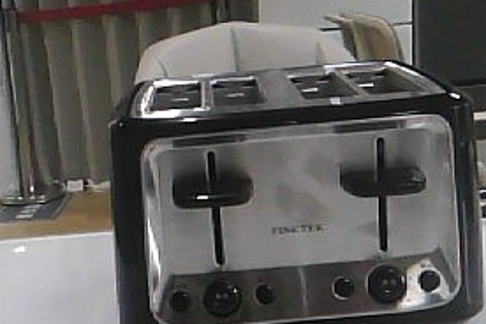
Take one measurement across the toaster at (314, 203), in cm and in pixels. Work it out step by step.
True span ≈ 25.0 cm
Opposite edges: (114, 218), (475, 191)
Apparent span = sqrt((475 - 114)^2 + (218 - 191)^2) = 362 px
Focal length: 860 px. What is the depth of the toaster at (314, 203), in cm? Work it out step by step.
Depth = focal length * true span / apparent span = 860 * 25.0 / 362 = 59.4 cm
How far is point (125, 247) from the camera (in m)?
0.600
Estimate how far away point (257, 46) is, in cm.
158.5
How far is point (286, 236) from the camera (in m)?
0.600
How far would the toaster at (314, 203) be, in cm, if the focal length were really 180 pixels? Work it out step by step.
Depth = focal length * true span / apparent span = 180 * 25.0 / 362 = 12.4 cm
